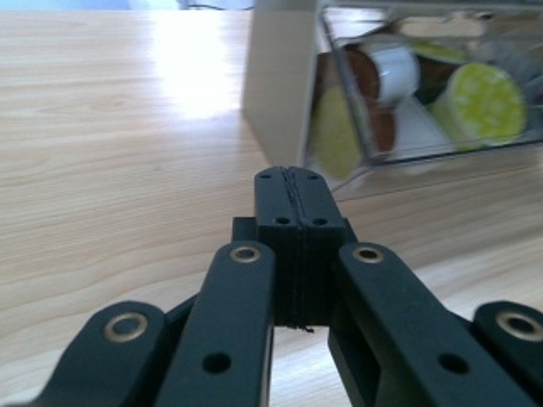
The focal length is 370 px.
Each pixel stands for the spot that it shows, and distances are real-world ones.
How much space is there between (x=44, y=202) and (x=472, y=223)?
30.6 centimetres

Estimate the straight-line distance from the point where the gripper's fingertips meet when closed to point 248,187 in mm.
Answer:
163

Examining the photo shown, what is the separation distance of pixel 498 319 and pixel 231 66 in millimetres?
376

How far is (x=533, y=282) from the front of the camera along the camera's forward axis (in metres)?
0.254

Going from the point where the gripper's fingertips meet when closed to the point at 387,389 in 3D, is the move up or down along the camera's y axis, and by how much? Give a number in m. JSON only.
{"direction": "down", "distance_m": 0.027}

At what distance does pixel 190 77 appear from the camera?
363 millimetres

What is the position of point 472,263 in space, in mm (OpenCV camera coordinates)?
(139, 42, 257)

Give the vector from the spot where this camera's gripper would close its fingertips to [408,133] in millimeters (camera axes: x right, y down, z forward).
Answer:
(70, -42, 97)

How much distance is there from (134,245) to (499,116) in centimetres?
23.4

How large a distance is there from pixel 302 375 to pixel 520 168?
0.292 metres

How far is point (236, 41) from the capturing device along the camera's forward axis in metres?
0.432

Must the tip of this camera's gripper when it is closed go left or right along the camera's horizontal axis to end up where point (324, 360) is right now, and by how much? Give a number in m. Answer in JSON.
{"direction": "right", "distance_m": 0.021}

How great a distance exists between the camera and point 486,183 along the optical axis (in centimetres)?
32.2

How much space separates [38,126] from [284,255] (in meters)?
0.276

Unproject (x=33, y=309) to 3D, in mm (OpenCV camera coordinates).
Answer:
(-124, 55, 187)

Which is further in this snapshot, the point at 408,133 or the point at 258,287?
the point at 408,133

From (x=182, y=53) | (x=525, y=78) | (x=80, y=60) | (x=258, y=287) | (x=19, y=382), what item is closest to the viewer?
(x=258, y=287)

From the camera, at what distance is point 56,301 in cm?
19.2

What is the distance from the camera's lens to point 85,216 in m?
0.231

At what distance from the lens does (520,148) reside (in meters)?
0.225

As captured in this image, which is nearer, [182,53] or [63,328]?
[63,328]

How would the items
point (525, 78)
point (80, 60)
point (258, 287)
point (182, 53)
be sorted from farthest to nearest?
point (182, 53) > point (80, 60) > point (525, 78) > point (258, 287)

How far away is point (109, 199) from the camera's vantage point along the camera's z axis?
243mm

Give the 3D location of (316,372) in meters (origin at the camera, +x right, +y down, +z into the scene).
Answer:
(0.023, 0.087, 0.189)

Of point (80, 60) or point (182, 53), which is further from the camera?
point (182, 53)

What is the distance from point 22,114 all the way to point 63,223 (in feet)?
0.406

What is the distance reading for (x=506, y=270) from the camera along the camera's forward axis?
0.258m
